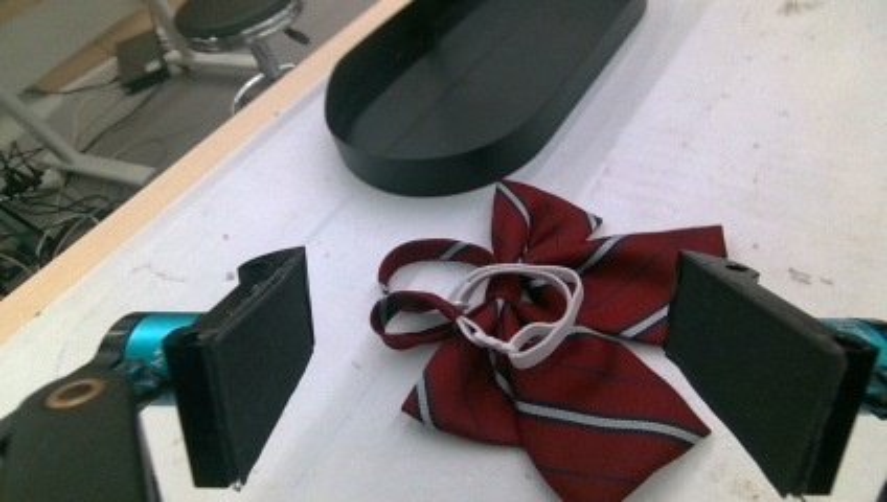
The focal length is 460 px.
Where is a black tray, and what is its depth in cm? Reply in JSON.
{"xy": [457, 88], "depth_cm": 32.5}
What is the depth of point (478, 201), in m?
0.26
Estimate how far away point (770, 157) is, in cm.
23.9
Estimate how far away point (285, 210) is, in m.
0.28
